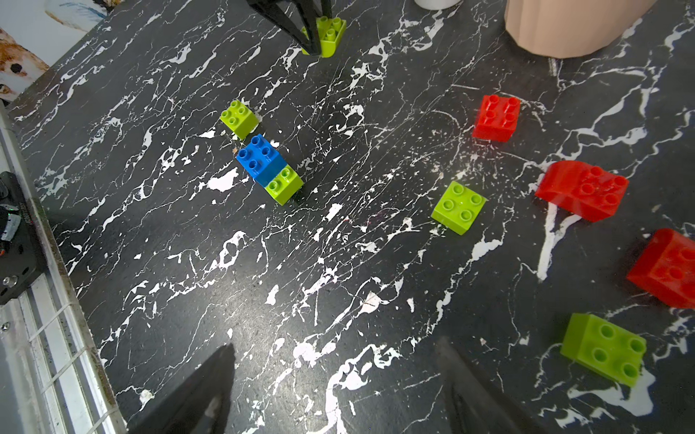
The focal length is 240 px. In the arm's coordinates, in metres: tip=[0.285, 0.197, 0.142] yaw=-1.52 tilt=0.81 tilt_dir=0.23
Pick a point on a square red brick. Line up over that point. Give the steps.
Square red brick: at (496, 116)
Spot straight below the gripper: (366, 332)
Gap right in the image ~ 0.128 m
Gap up in the image ~ 0.178 m
Image right, in the arm's axes = (cos(yaw), sin(yaw)) = (cos(-1.52), sin(-1.52)) = (0.051, -0.999)
Image up, in the arm's axes = (-sin(yaw), cos(yaw)) = (0.999, 0.051)
Move = gap right * image right + gap up * image up = 0.128 * (0.051, -0.999) + 0.178 * (0.999, 0.051) = (0.184, -0.119) m
Target = tip + move = (0.285, 0.197) + (0.184, -0.119) = (0.469, 0.078) m
Length of the move = sqrt(0.184**2 + (-0.119)**2) = 0.219 m
Already lined up (within 0.02 m)? 0.219 >= 0.02, so no
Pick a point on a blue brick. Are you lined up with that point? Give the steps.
Blue brick: at (259, 156)
Spot straight below the gripper: (366, 332)
Gap right in the image ~ -0.088 m
Gap up in the image ~ 0.139 m
Image right, in the arm's axes = (cos(yaw), sin(yaw)) = (cos(-1.52), sin(-1.52)) = (0.051, -0.999)
Image up, in the arm's axes = (-sin(yaw), cos(yaw)) = (0.999, 0.051)
Move = gap right * image right + gap up * image up = -0.088 * (0.051, -0.999) + 0.139 * (0.999, 0.051) = (0.134, 0.095) m
Target = tip + move = (0.285, 0.197) + (0.134, 0.095) = (0.419, 0.292) m
Length of the move = sqrt(0.134**2 + 0.095**2) = 0.164 m
Lined up (within 0.02 m)? 0.164 >= 0.02, so no
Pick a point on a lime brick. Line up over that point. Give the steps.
Lime brick: at (285, 183)
Spot straight below the gripper: (366, 332)
Gap right in the image ~ -0.070 m
Gap up in the image ~ 0.121 m
Image right, in the arm's axes = (cos(yaw), sin(yaw)) = (cos(-1.52), sin(-1.52)) = (0.051, -0.999)
Image up, in the arm's axes = (-sin(yaw), cos(yaw)) = (0.999, 0.051)
Move = gap right * image right + gap up * image up = -0.070 * (0.051, -0.999) + 0.121 * (0.999, 0.051) = (0.117, 0.076) m
Target = tip + move = (0.285, 0.197) + (0.117, 0.076) = (0.402, 0.273) m
Length of the move = sqrt(0.117**2 + 0.076**2) = 0.140 m
Already lined up (within 0.02 m)? 0.140 >= 0.02, so no
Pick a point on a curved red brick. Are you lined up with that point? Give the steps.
Curved red brick: at (583, 190)
Spot straight below the gripper: (366, 332)
Gap right in the image ~ 0.176 m
Gap up in the image ~ 0.102 m
Image right, in the arm's axes = (cos(yaw), sin(yaw)) = (cos(-1.52), sin(-1.52)) = (0.051, -0.999)
Image up, in the arm's axes = (-sin(yaw), cos(yaw)) = (0.999, 0.051)
Move = gap right * image right + gap up * image up = 0.176 * (0.051, -0.999) + 0.102 * (0.999, 0.051) = (0.111, -0.171) m
Target = tip + move = (0.285, 0.197) + (0.111, -0.171) = (0.396, 0.026) m
Length of the move = sqrt(0.111**2 + (-0.171)**2) = 0.204 m
Lined up (within 0.02 m)? 0.204 >= 0.02, so no
